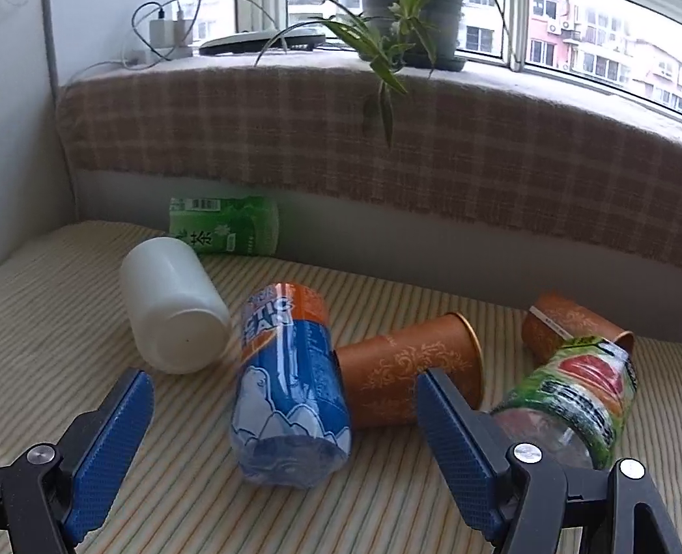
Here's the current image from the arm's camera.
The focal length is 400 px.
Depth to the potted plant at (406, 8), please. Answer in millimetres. Approximately 289 mm.
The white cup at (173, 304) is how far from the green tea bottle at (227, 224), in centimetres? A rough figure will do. Straight line: 16 cm.
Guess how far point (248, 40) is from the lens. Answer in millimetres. Close to 570 mm.
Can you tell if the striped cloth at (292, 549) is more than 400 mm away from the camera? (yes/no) no
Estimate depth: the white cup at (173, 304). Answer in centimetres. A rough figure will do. Depth: 24 cm.
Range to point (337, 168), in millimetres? 393 mm from the camera.
